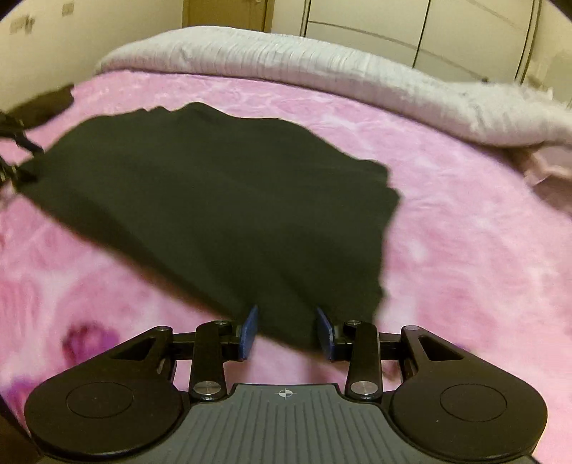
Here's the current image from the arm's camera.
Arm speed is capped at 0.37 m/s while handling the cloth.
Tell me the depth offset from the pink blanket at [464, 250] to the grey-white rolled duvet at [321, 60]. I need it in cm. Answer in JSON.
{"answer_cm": 27.6}
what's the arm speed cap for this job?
The arm speed is capped at 0.37 m/s.
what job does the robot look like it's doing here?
It looks like it's folding or handling a dark garment on a bed.
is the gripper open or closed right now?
Open, fingers apart
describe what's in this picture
A black two-fingered gripper is over a bed with a pink patterned cover, with a dark piece of fabric laid out on it and a pale rolled-up cover behind.
